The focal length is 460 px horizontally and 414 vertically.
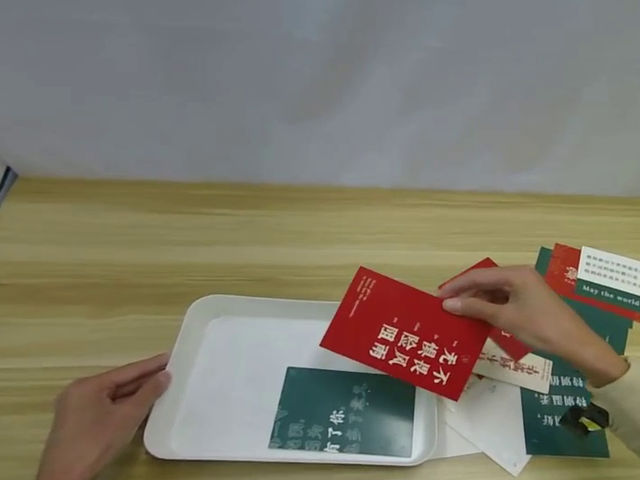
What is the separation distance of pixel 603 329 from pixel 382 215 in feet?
1.12

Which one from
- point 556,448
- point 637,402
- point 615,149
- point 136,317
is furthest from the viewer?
point 615,149

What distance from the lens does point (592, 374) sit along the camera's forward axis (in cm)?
32.2

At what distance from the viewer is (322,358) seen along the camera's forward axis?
528mm

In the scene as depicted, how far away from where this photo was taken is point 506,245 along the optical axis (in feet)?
2.03

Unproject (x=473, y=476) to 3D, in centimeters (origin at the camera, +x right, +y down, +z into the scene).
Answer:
(15.1, 26.4, 42.9)

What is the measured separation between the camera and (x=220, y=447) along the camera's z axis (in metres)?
0.47

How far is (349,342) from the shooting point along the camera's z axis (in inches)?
17.31

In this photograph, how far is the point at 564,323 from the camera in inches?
13.49

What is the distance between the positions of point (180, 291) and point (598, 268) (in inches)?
21.26

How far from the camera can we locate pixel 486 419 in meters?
0.46

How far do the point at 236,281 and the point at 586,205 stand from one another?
1.718 ft

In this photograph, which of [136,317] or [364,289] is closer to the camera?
[364,289]

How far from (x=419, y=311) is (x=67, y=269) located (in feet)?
1.44

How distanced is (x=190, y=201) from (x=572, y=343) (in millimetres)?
539

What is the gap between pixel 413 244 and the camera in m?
0.63

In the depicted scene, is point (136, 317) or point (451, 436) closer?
point (451, 436)

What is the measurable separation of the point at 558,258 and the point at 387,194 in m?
0.27

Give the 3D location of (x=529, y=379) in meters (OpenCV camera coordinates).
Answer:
(0.237, 0.178, 0.484)

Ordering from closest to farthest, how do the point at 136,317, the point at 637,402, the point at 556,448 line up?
the point at 637,402 < the point at 556,448 < the point at 136,317

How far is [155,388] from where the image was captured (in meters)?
0.47

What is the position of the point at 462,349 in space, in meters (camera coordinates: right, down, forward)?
(0.133, 0.115, 0.415)
